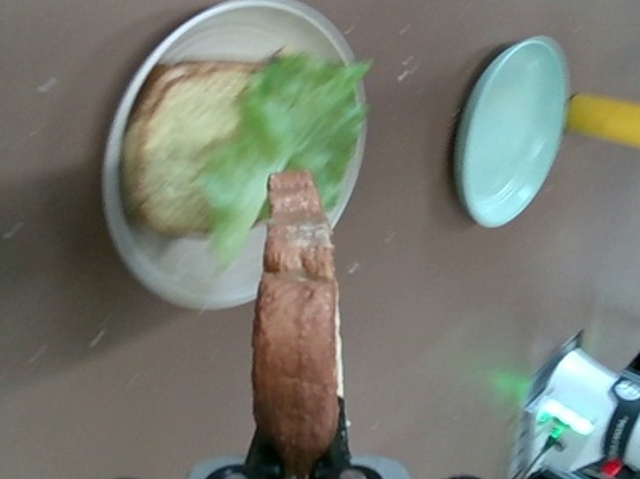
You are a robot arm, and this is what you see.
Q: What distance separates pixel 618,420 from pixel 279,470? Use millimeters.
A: 978
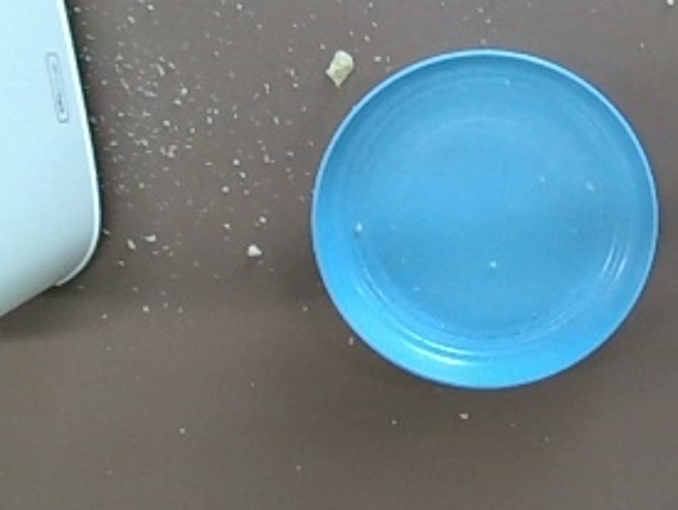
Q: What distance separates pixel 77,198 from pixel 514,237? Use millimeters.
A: 247
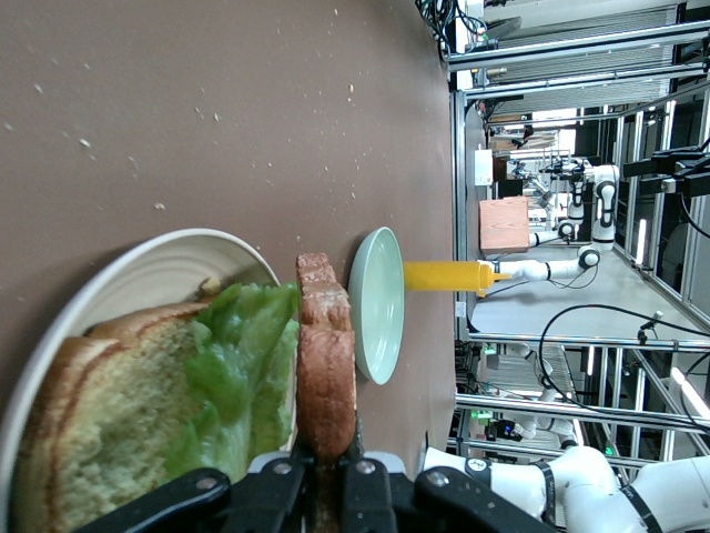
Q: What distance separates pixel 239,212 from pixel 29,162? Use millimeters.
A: 138
